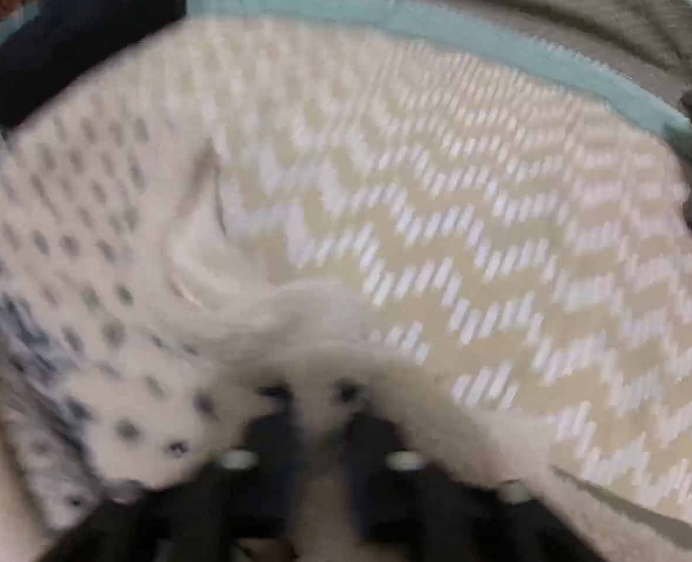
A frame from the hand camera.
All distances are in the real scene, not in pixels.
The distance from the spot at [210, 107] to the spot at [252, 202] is 12.8 centimeters.
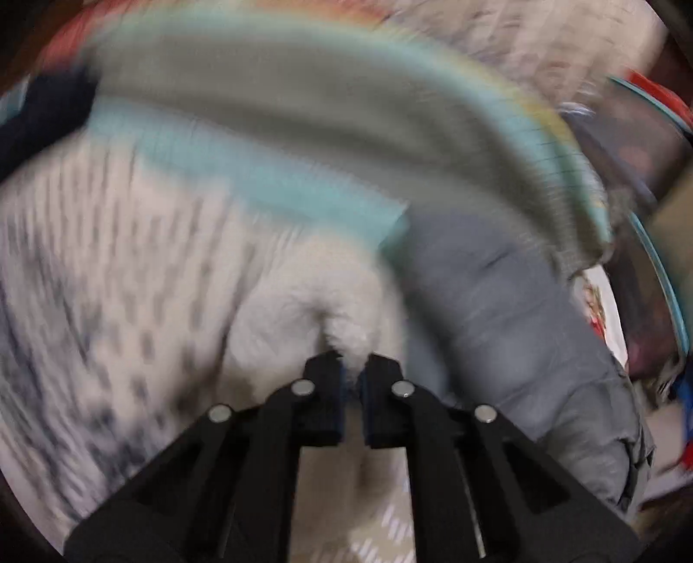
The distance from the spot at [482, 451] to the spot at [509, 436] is 1.0 centimeters.
